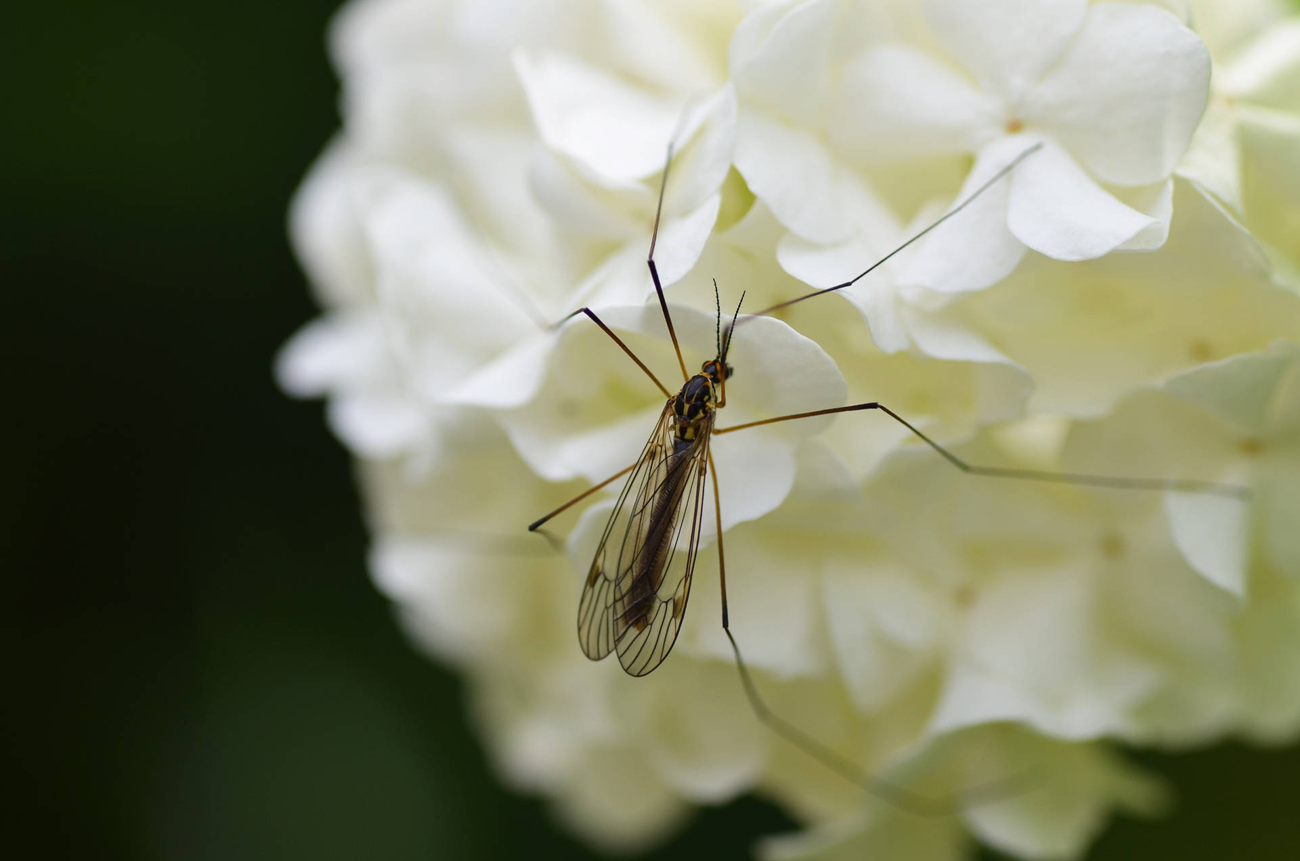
Compared to 90 millimetres, is the crane fly wider? Reply YES or NO. Answer: NO
Not the length, the width: how wide is the white petal at (1043, 670), in millimeters? Answer: 10
